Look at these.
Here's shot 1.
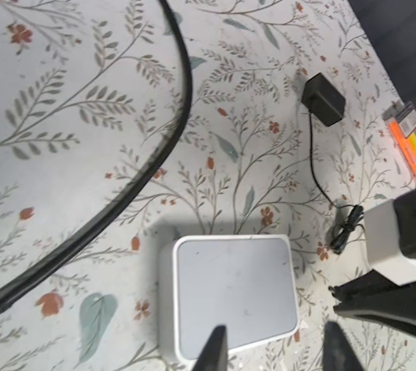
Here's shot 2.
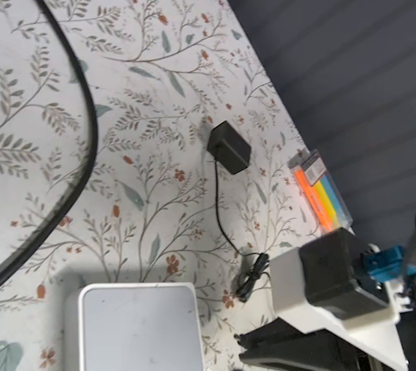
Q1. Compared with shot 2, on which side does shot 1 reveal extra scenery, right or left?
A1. Left.

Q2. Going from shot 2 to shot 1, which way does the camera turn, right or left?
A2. Left.

